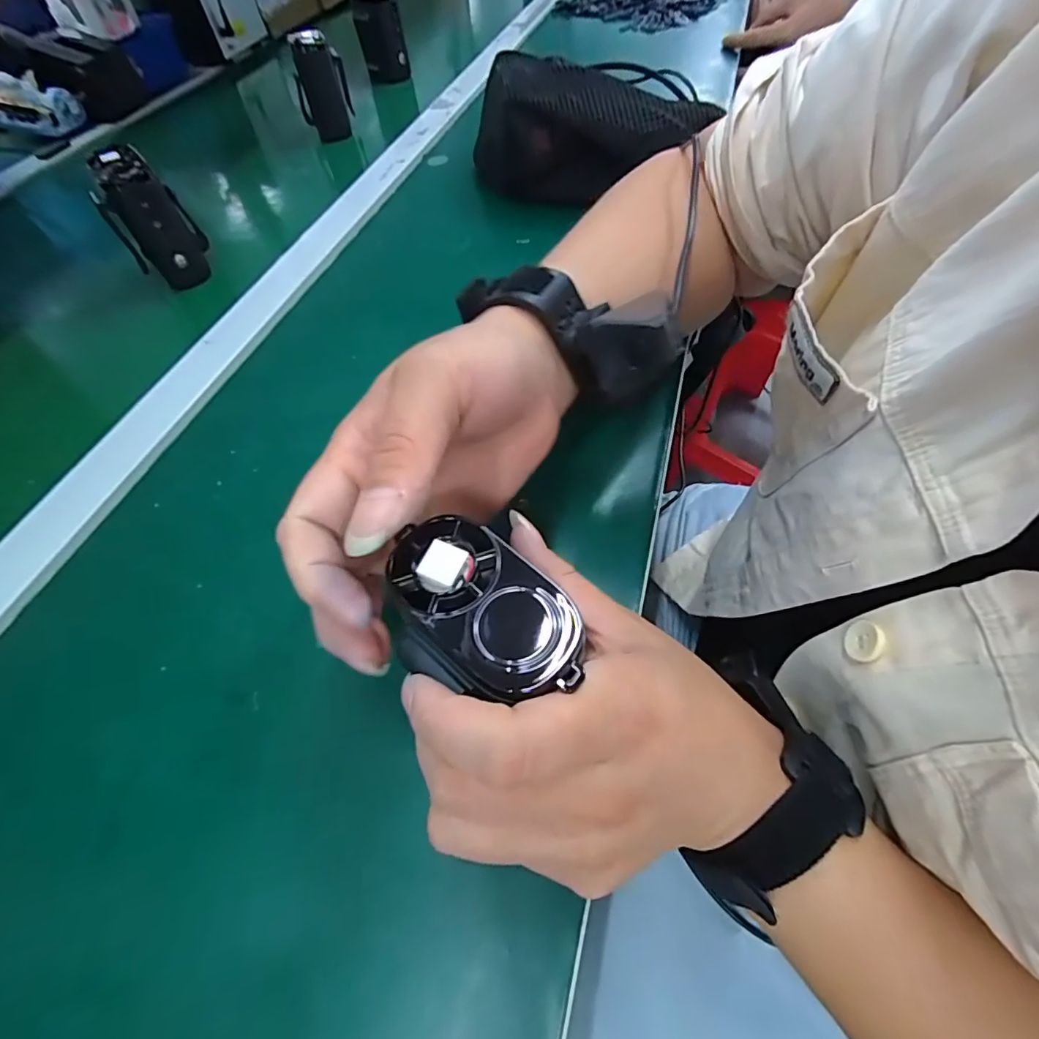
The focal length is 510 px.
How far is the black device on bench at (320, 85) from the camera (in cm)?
56.2
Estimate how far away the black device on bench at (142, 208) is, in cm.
39.9
